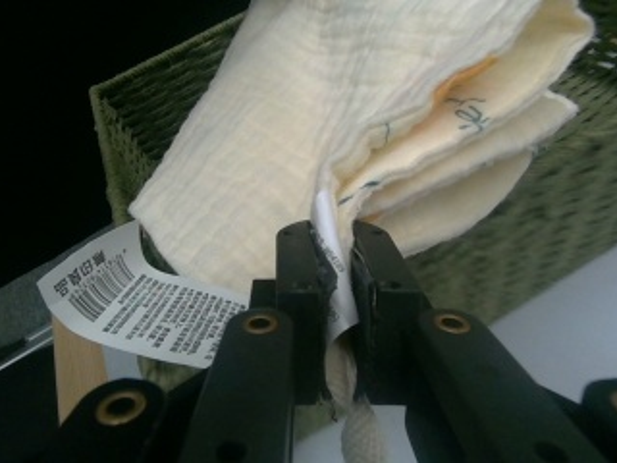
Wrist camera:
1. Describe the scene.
A black two-jawed gripper is closed on a white tag or strip beside a folded cream cloth with a crinkled texture and some dark blue-green marks. The cloth rests over a green woven basket, and a white label with a barcode and printed text sticks out to the left. The upper left background is very dark, and a pale surface shows at the lower right.
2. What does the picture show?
A black gripper holds a white tag or strip by a folded cream cloth at a green woven basket, with a printed barcode label to the left.
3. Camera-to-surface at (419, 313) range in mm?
76mm
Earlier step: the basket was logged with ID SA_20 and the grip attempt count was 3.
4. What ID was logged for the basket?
SA_20
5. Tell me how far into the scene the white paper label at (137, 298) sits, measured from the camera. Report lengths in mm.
141mm
